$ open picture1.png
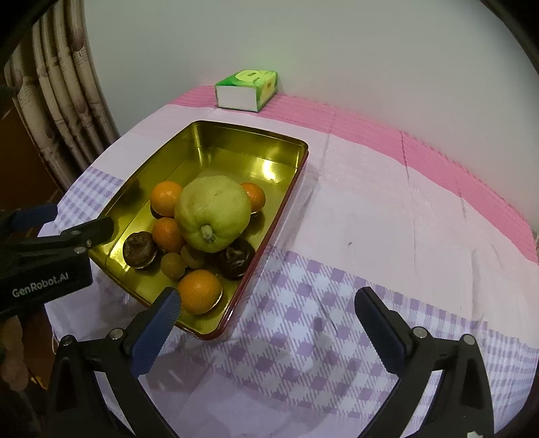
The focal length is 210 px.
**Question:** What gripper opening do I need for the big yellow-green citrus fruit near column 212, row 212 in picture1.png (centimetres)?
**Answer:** 5.8

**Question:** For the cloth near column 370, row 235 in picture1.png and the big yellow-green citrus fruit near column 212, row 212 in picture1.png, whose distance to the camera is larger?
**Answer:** cloth

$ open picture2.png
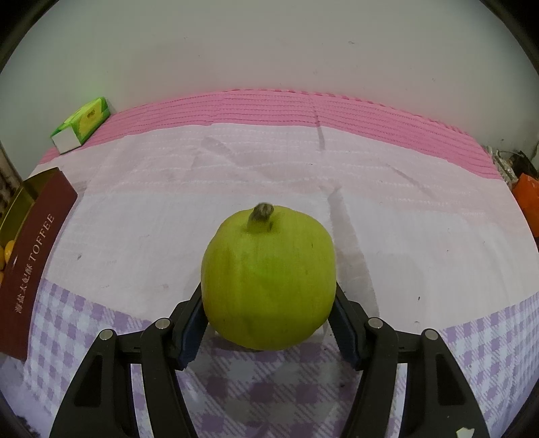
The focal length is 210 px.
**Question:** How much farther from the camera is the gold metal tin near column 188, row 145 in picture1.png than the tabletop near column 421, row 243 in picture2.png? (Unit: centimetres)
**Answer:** 12.9

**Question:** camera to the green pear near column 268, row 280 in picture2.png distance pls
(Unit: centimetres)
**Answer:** 7.2

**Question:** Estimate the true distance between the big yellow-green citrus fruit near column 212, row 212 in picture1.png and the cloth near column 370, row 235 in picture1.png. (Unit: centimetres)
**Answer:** 17.6

